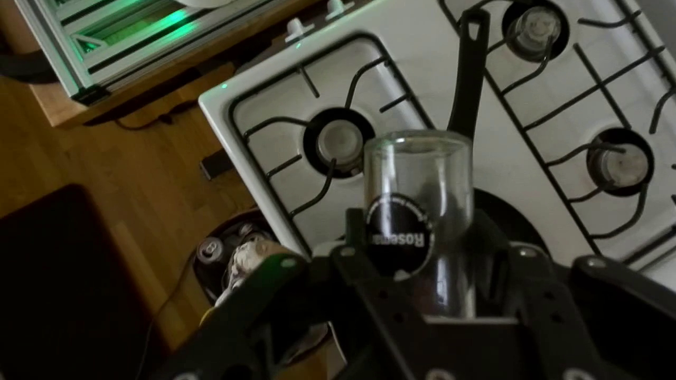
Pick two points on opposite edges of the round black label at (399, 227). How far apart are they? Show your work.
True span ≈ 2.8 cm
Edge pixels: (397, 194), (402, 269)
Apparent span = √((402 - 397)² + (269 - 194)²) = 75 px
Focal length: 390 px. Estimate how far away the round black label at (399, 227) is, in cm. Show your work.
Depth = focal length × true span / apparent span = 390 × 2.8 / 75 = 14.6 cm
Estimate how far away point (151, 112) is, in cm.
138.9
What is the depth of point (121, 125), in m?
1.402
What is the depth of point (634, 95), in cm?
53.9
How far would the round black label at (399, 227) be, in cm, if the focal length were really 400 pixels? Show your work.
Depth = focal length × true span / apparent span = 400 × 2.8 / 75 = 14.9 cm
